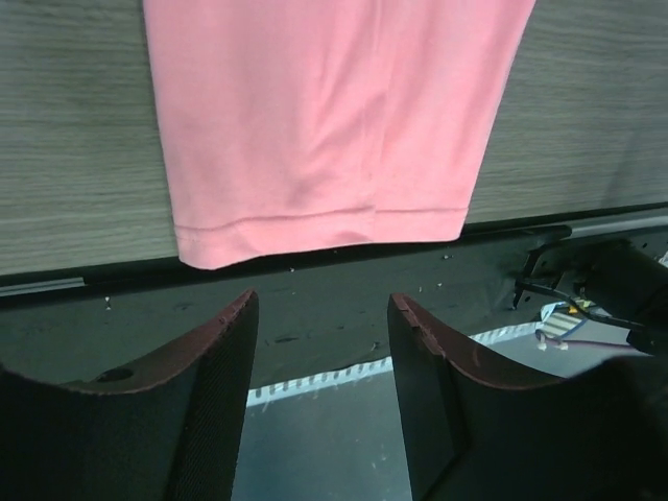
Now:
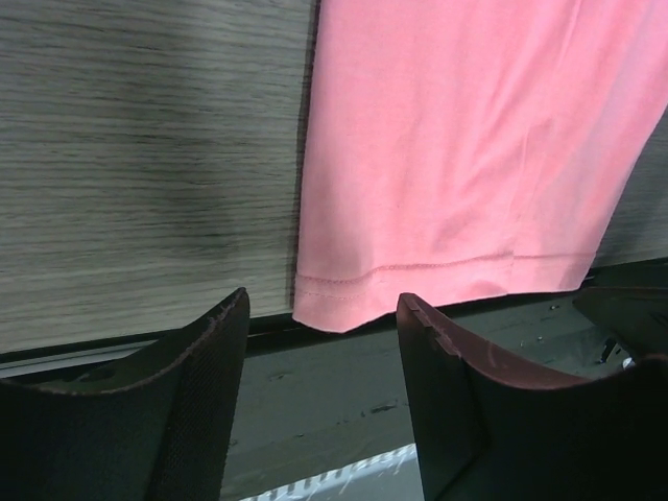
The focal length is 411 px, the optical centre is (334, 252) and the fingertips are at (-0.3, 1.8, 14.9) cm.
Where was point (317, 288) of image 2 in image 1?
[188, 234]
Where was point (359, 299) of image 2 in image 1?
[224, 243]
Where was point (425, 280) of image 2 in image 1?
[287, 229]
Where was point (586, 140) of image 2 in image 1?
[429, 109]
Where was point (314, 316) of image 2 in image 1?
[191, 257]
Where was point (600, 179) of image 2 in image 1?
[457, 142]
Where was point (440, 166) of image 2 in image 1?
[284, 136]
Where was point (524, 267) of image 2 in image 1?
[389, 220]
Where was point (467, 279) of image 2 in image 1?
[330, 229]
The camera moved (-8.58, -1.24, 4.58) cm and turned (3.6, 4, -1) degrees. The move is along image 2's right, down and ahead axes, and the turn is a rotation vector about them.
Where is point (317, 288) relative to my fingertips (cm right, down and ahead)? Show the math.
Match in image 1: (188, 234)
Lens distortion: small
Without the rotation = (188, 234) rotated by (-3.6, -4, 1) degrees = (155, 257)
Disparity in x = 155 - 317 = -162 px
Pixels from centre = 155 - 334 = -179 px
Depth = (focal length * move right - pixels from centre * move ahead) / disparity = (411 * (-8.58) - (-179) * 4.58) / (-162) = (-3526.38 - (-819.82)) / (-162) = -2706.56 / (-162) = 16.7 cm
Right of the camera = (x - centre x) * depth / focal length = (317 - 334) * 16.7 / 411 = -0.7 cm
Down from the camera = (y - centre y) * depth / focal length = (288 - 252) * 16.7 / 411 = 1.5 cm
Offset = (right, down, depth) - fingertips = (-0.7, 1.5, 16.7) - (-0.3, 1.8, 14.9) = (-0.4, -0.3, 1.8) cm
Is that point where the fingertips would close? maybe
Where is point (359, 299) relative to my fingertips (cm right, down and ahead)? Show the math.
Match in image 1: (224, 243)
Lens distortion: small
Without the rotation = (224, 243) rotated by (-3.6, -4, 1) degrees = (193, 267)
Disparity in x = 193 - 359 = -166 px
Pixels from centre = 193 - 334 = -141 px
Depth = (focal length * move right - pixels from centre * move ahead) / disparity = (411 * (-8.58) - (-141) * 4.58) / (-166) = (-3526.38 - (-645.78)) / (-166) = -2880.6 / (-166) = 17.4 cm
Right of the camera = (x - centre x) * depth / focal length = (359 - 334) * 17.4 / 411 = 1.1 cm
Down from the camera = (y - centre y) * depth / focal length = (299 - 252) * 17.4 / 411 = 2.0 cm
Offset = (right, down, depth) - fingertips = (1.1, 2.0, 17.4) - (-0.3, 1.8, 14.9) = (1.4, 0.2, 2.5) cm
Is that point where the fingertips would close? no
